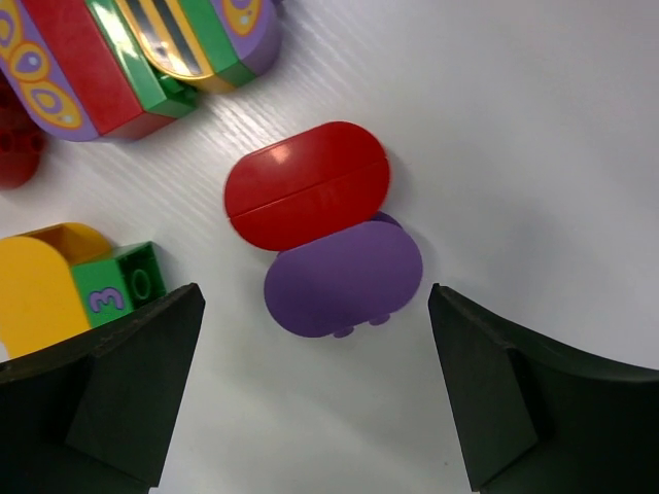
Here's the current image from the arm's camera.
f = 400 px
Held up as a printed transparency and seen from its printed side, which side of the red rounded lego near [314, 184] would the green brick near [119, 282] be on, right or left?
Left

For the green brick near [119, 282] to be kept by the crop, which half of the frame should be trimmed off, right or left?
Right

